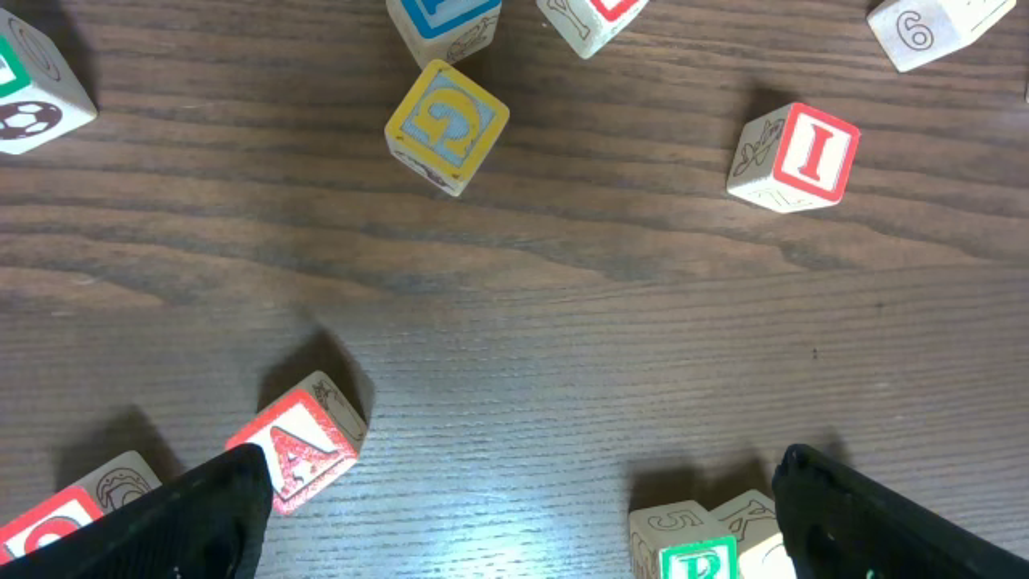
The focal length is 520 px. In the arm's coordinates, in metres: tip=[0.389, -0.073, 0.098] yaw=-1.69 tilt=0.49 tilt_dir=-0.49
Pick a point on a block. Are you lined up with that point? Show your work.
Block: at (447, 121)
Going straight down, the gripper lands at: (463, 377)
Offset right in the picture ≈ -0.009 m
Offset up in the picture ≈ 0.087 m
Picture right, in the arm's axes = (cos(yaw), sin(yaw)) = (cos(-1.69), sin(-1.69)) = (-0.119, -0.993)
Picture up, in the arm's axes = (-sin(yaw), cos(yaw)) = (0.993, -0.119)
Move = offset right × picture right + offset up × picture up = -0.009 × (-0.119, -0.993) + 0.087 × (0.993, -0.119) = (0.087, -0.001) m
New position = tip + move = (0.389, -0.073) + (0.087, -0.001) = (0.476, -0.074) m
Length of the move = √(0.087² + (-0.001)²) = 0.087 m
Lined up (within 0.02 m)? 0.087 ≥ 0.02, so no
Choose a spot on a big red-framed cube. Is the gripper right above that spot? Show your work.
Big red-framed cube: at (69, 509)
Going straight down, the gripper lands at: (463, 377)
Offset right in the picture ≈ -0.117 m
Offset up in the picture ≈ -0.032 m
Picture right, in the arm's axes = (cos(yaw), sin(yaw)) = (cos(-1.69), sin(-1.69)) = (-0.119, -0.993)
Picture up, in the arm's axes = (-sin(yaw), cos(yaw)) = (0.993, -0.119)
Move = offset right × picture right + offset up × picture up = -0.117 × (-0.119, -0.993) + (-0.032) × (0.993, -0.119) = (-0.018, 0.120) m
New position = tip + move = (0.389, -0.073) + (-0.018, 0.120) = (0.371, 0.047) m
Length of the move = √((-0.018)² + 0.120²) = 0.121 m
Lined up (within 0.02 m)? 0.121 ≥ 0.02, so no
